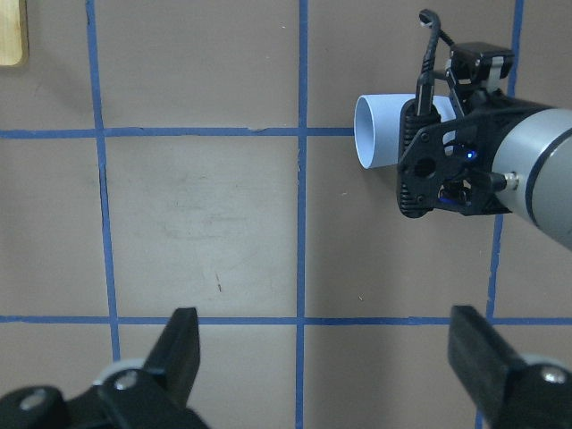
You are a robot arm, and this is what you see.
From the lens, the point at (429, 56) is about 31.0 cm away.
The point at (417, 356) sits 53.8 cm from the camera.
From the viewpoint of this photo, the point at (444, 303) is 52.5 cm away.
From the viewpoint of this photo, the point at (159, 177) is 50.0 cm away.
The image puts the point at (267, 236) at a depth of 51.2 cm.
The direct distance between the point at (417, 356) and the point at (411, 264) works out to 12.3 cm.
